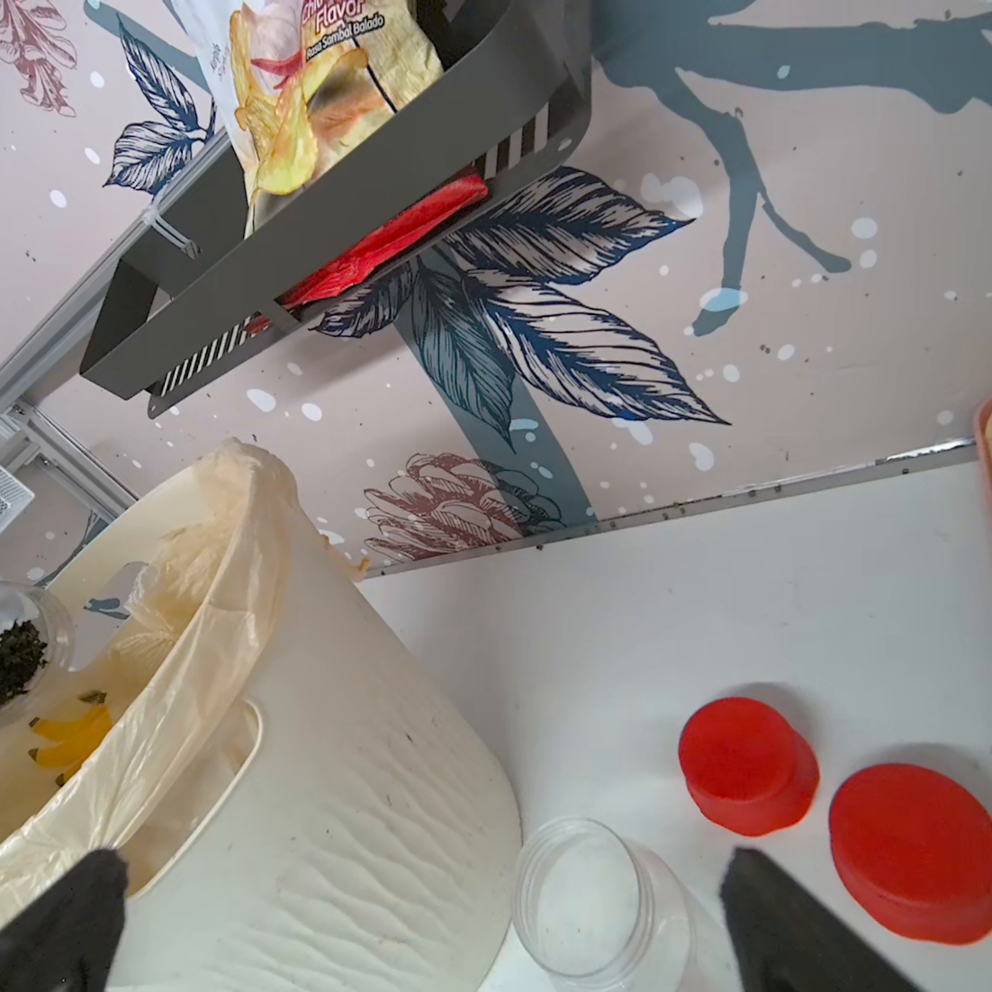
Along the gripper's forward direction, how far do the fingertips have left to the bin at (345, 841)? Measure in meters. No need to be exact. about 0.14 metres
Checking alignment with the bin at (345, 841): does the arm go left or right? left
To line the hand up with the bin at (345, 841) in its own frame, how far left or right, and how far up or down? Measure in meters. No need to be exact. left 0.04 metres / down 0.17 metres
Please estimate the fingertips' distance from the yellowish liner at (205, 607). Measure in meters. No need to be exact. about 0.17 metres
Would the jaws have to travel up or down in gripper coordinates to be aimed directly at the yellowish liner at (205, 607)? down
